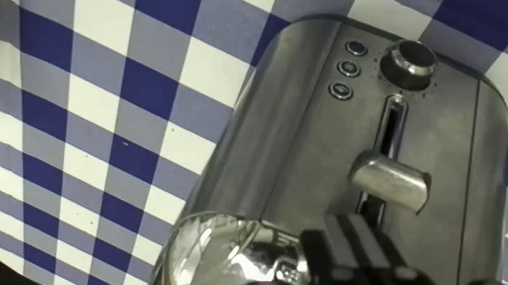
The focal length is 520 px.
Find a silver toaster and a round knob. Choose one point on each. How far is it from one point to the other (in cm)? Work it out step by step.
Silver toaster: pixel (368, 133), depth ≈ 24.5 cm
Round knob: pixel (409, 61), depth ≈ 26.4 cm
Difference in the image plane ≈ 4.6 cm
Depth difference = 26.4 - 24.5 = 1.9 cm
Straight-line distance = sqrt(difference in the image plane^2 + depth difference^2) = sqrt(4.6^2 + 1.9^2) = 5.0 cm
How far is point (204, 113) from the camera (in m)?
0.405
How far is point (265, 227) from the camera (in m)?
0.206
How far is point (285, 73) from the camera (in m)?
0.270
